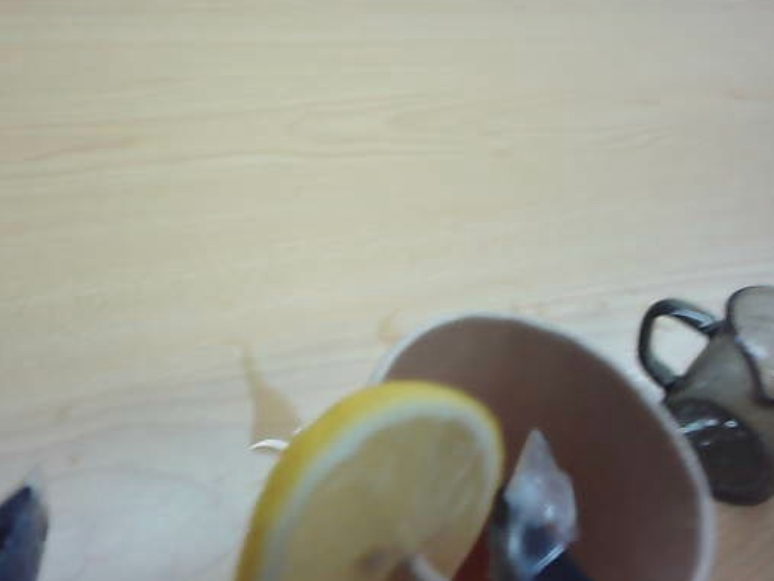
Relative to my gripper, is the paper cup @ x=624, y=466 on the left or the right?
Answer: right
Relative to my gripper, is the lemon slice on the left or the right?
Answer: right
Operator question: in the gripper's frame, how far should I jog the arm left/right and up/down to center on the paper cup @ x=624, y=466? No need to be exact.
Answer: 78 mm right and 47 mm down
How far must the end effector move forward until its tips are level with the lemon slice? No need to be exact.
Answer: around 16 mm
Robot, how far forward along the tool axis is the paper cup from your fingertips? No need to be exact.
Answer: around 53 mm
